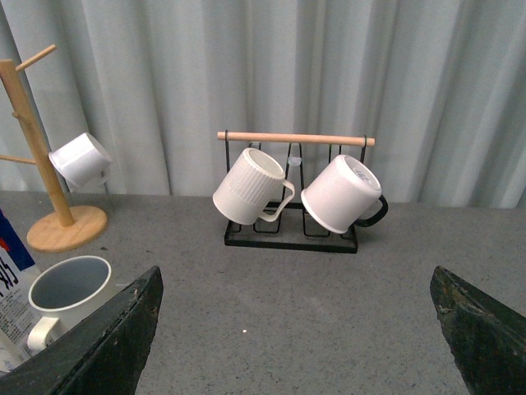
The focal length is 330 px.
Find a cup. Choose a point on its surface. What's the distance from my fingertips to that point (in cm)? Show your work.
Where the fingertips would meet: at (289, 275), depth ≈ 10.0 cm
Cup: at (255, 178), depth ≈ 47.8 cm
Forward = object depth - fingertip depth = 47.8 - 10.0 = 37.8 cm
Right of the fingertips ≈ -2.0 cm
Down from the fingertips ≈ -5.5 cm
Straight-line distance = sqrt(forward^2 + right^2 + down^2) = sqrt(37.8^2 + (-2.0)^2 + (-5.5)^2) = 38.3 cm
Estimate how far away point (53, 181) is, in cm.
54.5
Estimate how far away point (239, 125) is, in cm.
63.3
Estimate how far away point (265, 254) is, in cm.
54.1
